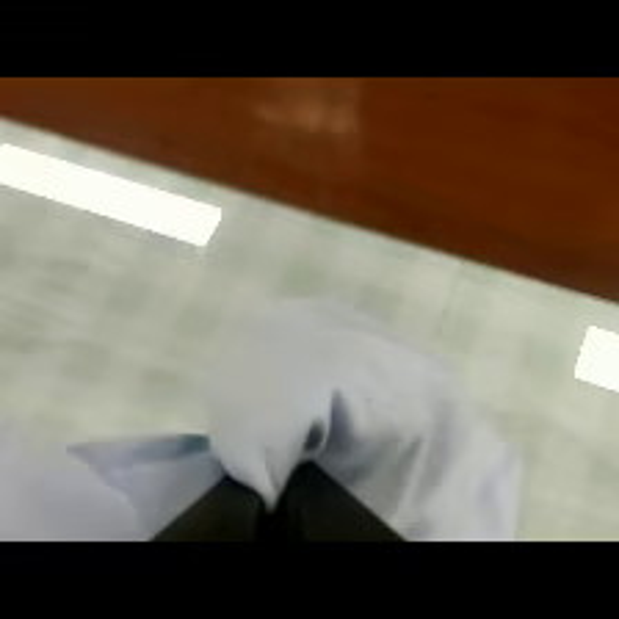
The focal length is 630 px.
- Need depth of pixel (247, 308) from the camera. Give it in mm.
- Roughly 629 millimeters
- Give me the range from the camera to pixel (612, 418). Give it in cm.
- Roughly 53.6 centimeters
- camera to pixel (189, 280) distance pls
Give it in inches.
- Roughly 25.4 inches
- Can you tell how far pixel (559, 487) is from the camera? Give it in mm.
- Roughly 515 millimeters
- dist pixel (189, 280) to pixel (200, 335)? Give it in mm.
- Roughly 67 millimeters
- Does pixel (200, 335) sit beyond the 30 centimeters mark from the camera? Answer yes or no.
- Yes
